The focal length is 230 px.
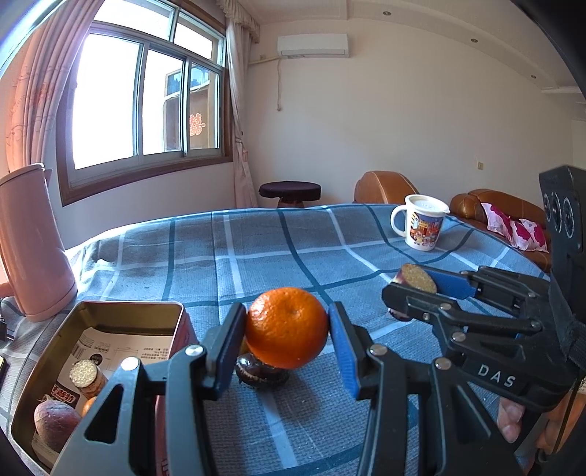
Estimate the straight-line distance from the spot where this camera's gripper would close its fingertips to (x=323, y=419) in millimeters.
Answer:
99

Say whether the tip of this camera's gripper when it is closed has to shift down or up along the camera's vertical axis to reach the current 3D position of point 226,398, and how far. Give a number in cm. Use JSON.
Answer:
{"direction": "down", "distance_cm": 8.8}

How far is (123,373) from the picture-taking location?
0.185ft

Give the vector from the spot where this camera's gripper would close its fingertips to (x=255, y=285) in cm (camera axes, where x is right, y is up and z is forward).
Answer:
(-4.2, -1.2, 16.8)

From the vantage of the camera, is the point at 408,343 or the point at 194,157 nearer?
the point at 408,343

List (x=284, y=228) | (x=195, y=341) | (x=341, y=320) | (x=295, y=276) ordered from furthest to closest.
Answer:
(x=284, y=228) > (x=295, y=276) > (x=195, y=341) > (x=341, y=320)

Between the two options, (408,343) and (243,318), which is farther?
(408,343)

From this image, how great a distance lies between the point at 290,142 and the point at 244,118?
0.59 meters

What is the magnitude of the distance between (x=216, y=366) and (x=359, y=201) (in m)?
1.98

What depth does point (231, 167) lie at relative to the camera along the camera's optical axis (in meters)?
2.28

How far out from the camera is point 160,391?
6.2 centimetres

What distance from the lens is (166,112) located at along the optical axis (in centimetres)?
130.7

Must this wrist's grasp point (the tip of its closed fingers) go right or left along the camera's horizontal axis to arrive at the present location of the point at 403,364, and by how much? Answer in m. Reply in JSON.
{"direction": "right", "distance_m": 0.043}

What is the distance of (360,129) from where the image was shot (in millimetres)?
2111

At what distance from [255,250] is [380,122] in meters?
2.42

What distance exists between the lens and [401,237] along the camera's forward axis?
0.46 metres

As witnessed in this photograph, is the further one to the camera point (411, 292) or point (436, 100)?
point (436, 100)

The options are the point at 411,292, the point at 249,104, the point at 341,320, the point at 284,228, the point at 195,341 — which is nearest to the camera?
the point at 341,320

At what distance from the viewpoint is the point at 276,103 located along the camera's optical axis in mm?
2169

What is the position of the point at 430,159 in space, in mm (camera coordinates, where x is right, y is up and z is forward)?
(1655, 1047, 2031)

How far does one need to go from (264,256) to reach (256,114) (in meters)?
2.50

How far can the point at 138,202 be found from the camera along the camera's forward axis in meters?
1.13

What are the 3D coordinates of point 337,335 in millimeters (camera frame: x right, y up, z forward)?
(24, -40, 97)

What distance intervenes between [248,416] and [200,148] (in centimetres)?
221.2

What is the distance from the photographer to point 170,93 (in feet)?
4.17

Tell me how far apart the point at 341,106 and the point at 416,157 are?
1026mm

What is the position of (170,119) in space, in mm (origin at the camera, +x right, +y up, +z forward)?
(-917, 1039, 1381)
